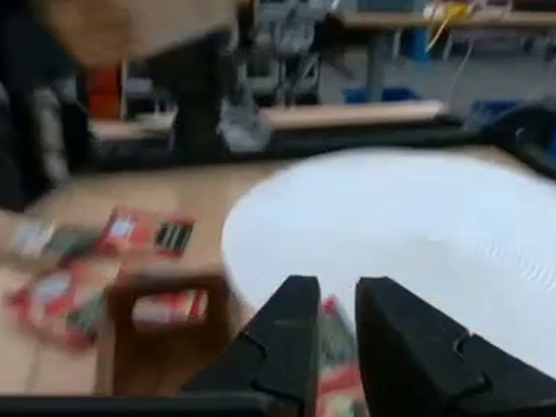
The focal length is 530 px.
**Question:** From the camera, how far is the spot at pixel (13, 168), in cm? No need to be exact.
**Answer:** About 20 centimetres.

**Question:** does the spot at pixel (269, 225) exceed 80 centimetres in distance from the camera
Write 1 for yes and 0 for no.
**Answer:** 0

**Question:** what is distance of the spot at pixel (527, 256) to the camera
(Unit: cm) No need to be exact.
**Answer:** It's roughly 43 centimetres from the lens.

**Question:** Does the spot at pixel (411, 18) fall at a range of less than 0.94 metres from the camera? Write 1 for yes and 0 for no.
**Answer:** 0

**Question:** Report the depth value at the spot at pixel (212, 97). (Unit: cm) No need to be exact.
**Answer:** Around 56 centimetres.

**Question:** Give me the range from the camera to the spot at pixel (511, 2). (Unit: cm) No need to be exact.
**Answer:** Around 252 centimetres.

